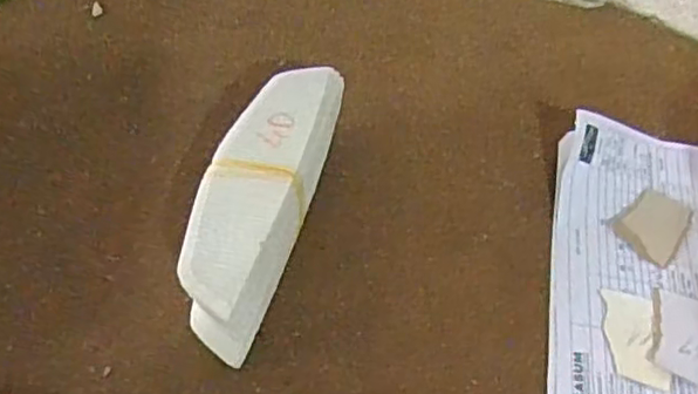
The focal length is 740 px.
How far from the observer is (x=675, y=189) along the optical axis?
0.467m

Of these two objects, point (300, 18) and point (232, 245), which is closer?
point (232, 245)

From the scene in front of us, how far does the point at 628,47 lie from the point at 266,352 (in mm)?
360

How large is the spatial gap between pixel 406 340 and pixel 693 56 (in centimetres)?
32.4

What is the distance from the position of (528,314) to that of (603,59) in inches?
9.19

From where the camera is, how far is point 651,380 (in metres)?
0.387

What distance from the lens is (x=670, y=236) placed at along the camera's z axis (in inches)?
17.52

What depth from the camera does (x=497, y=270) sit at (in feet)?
1.417

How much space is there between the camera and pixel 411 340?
0.402 meters

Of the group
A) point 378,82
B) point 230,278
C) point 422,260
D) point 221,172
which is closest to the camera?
point 230,278

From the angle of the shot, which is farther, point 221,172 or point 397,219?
point 397,219

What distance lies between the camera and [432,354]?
397mm

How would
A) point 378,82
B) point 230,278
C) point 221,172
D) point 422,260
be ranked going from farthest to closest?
point 378,82 → point 422,260 → point 221,172 → point 230,278

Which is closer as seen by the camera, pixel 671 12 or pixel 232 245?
pixel 232 245

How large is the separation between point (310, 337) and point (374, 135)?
0.156 m

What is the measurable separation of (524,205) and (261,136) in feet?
0.559

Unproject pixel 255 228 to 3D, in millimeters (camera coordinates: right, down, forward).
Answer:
(-47, 16, 372)

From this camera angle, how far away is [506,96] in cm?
52.4

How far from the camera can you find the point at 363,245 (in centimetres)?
44.0

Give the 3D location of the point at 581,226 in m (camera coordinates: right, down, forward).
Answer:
(0.141, 0.018, 0.448)

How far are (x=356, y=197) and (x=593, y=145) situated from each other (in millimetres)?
154

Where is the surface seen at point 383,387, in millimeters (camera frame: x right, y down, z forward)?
(18, 99, 383)

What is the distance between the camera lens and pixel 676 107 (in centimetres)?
51.9
